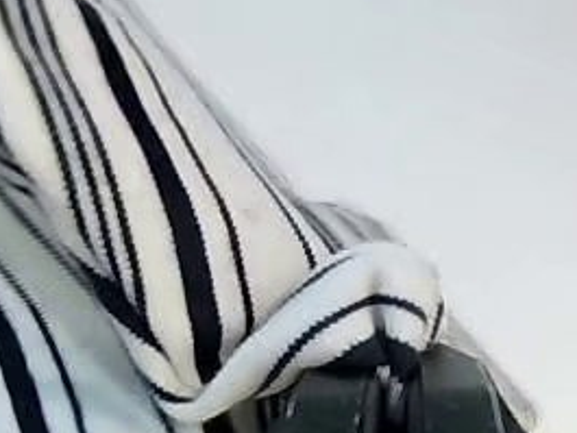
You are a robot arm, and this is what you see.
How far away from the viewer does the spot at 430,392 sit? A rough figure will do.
The camera is 7 cm from the spot at 430,392.
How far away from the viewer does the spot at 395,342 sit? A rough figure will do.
The camera is 8 cm from the spot at 395,342.
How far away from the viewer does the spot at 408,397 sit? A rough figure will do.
The camera is 8 cm from the spot at 408,397.
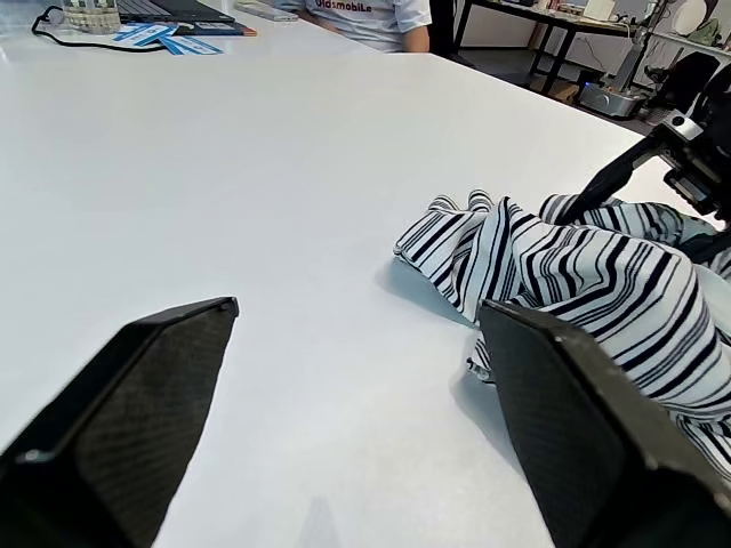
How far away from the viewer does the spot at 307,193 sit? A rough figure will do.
The camera is 30 cm from the spot at 307,193.
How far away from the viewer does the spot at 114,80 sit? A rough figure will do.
The camera is 41 cm from the spot at 114,80.
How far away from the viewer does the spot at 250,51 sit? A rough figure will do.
The camera is 59 cm from the spot at 250,51.
